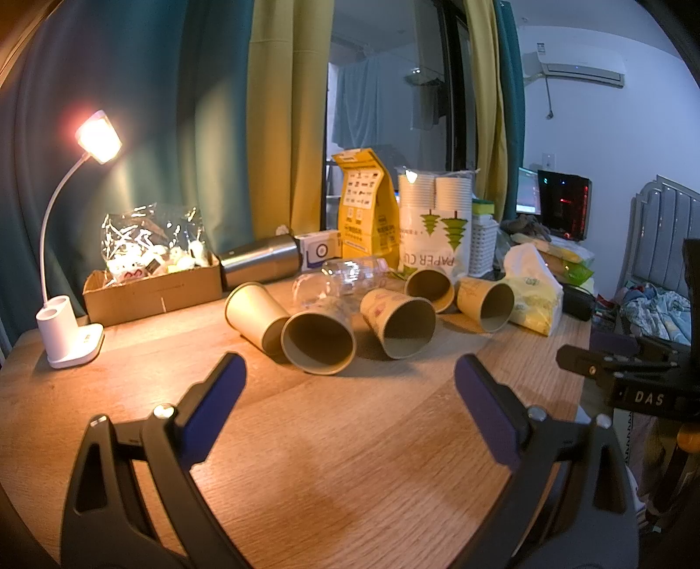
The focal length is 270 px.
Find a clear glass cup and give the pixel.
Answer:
(345,273)

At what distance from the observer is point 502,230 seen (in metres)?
0.591

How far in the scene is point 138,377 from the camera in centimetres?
22.6

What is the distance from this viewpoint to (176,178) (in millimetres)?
438

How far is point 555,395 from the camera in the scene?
0.208 meters

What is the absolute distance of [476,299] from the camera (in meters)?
0.339

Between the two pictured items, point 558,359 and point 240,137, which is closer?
point 558,359

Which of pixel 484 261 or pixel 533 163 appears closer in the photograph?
pixel 484 261

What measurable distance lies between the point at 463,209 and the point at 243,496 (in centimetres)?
51.1

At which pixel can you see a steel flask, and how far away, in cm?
[262,260], 48.5 cm

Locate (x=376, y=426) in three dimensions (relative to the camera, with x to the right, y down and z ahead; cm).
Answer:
(2.4, 12.0, 20.5)

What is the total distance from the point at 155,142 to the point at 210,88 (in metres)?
0.145

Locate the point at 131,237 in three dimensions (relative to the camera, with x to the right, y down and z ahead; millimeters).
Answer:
(-376, -82, 348)

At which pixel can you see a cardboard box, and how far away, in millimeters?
(153,291), 352 millimeters

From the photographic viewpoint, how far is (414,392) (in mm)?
243

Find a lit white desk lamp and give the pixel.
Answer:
(72, 332)

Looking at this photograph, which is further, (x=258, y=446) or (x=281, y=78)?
(x=281, y=78)

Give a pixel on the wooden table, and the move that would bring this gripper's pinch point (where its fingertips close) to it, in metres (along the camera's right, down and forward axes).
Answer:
(350, 438), offset (0.002, 0.089, 0.063)

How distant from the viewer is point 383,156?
1.457 meters

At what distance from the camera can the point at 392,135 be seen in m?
1.427

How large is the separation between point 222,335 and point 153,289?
157 millimetres

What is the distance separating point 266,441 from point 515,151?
140.0 cm
